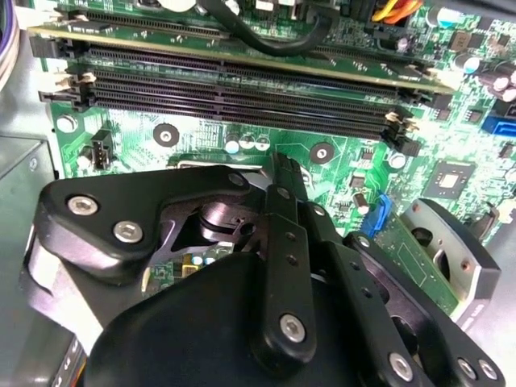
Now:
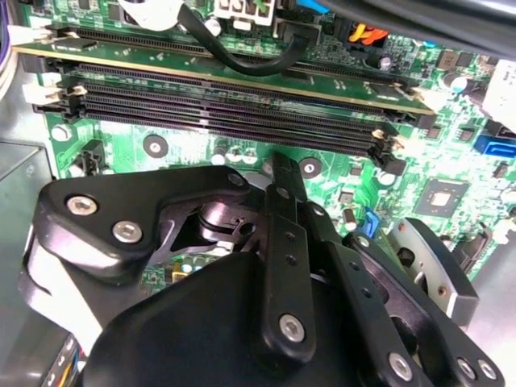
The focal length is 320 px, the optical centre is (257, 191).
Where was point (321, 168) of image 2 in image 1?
[333, 153]
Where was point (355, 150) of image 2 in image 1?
[369, 133]
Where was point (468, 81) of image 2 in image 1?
[480, 61]
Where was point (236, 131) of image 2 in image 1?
[251, 116]
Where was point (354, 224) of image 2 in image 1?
[366, 208]
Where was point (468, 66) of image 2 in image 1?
[478, 47]
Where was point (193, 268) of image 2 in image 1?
[204, 261]
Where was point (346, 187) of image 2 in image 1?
[357, 171]
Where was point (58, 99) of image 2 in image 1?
[68, 86]
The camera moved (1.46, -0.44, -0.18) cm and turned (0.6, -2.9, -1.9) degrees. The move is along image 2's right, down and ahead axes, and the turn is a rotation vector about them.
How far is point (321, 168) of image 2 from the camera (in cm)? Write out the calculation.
In image 1: (333, 153)
Lens distortion: small
With the camera's turn undone = (333, 153) rotated by (-0.6, 2.9, 1.9) degrees = (351, 159)
Shift in x = 351 - 321 = 30 px
Pixels from centre = 351 - 257 = 94 px
Depth = (focal length × move right - pixels from centre × move ahead) / shift = (320 × 1.46 - 94 × (-0.18)) / 30 = (467.2 - (-16.92)) / 30 = 484.12 / 30 = 16.1 cm
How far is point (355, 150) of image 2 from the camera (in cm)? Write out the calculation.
In image 1: (369, 133)
Lens distortion: small
With the camera's turn undone = (369, 133) rotated by (-0.6, 2.9, 1.9) degrees = (389, 139)
Shift in x = 389 - 355 = 34 px
Pixels from centre = 389 - 257 = 132 px
Depth = (focal length × move right - pixels from centre × move ahead) / shift = (320 × 1.46 - 132 × (-0.18)) / 34 = (467.2 - (-23.76)) / 34 = 490.96 / 34 = 14.4 cm
